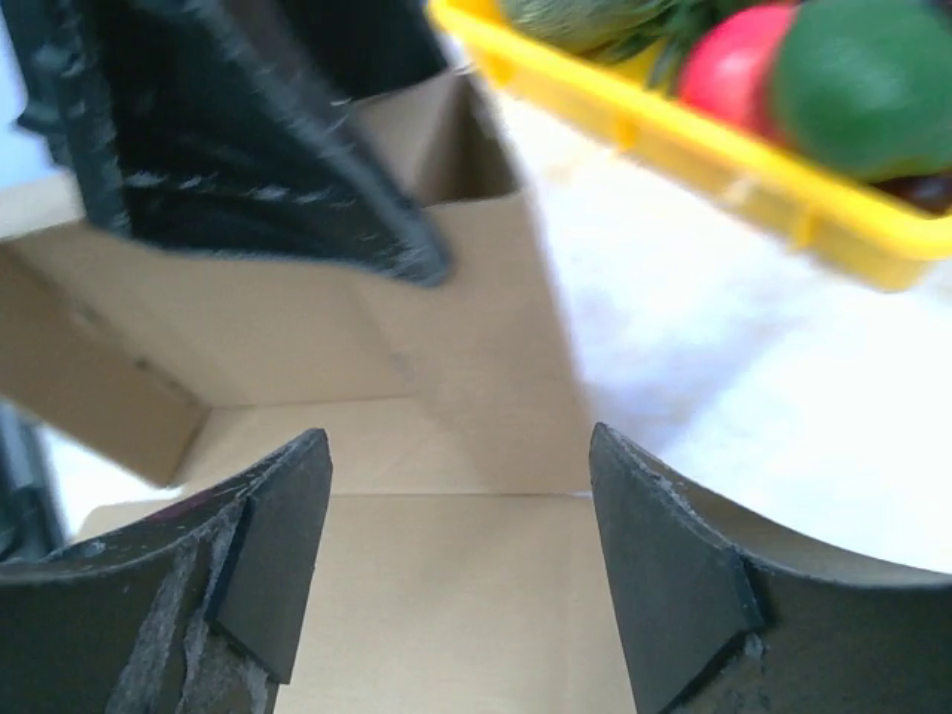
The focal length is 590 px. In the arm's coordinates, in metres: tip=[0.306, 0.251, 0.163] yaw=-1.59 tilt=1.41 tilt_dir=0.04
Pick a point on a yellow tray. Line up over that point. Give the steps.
Yellow tray: at (870, 234)
Spot straight below the gripper: (570, 557)
Gap right in the image ≈ 0.146 m
Gap up in the image ≈ 0.110 m
Image right, in the arm's axes = (cos(yaw), sin(yaw)) = (cos(-1.59), sin(-1.59)) = (-0.019, -1.000)
Image up, in the arm's axes = (-sin(yaw), cos(yaw)) = (1.000, -0.019)
Move = gap right × image right + gap up × image up = 0.146 × (-0.019, -1.000) + 0.110 × (1.000, -0.019) = (0.107, -0.148) m
New position = tip + move = (0.306, 0.251) + (0.107, -0.148) = (0.413, 0.103) m
Length of the move = √(0.107² + (-0.148)²) = 0.183 m
Lined up before the move (within 0.02 m)? 0.183 ≥ 0.02, so no
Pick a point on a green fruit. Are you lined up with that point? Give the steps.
Green fruit: at (860, 85)
Spot straight below the gripper: (570, 557)
Gap right in the image ≈ 0.141 m
Gap up in the image ≈ 0.142 m
Image right, in the arm's axes = (cos(yaw), sin(yaw)) = (cos(-1.59), sin(-1.59)) = (-0.019, -1.000)
Image up, in the arm's axes = (-sin(yaw), cos(yaw)) = (1.000, -0.019)
Move = gap right × image right + gap up × image up = 0.141 × (-0.019, -1.000) + 0.142 × (1.000, -0.019) = (0.139, -0.144) m
New position = tip + move = (0.306, 0.251) + (0.139, -0.144) = (0.445, 0.107) m
Length of the move = √(0.139² + (-0.144)²) = 0.200 m
Lined up (within 0.02 m)? 0.200 ≥ 0.02, so no
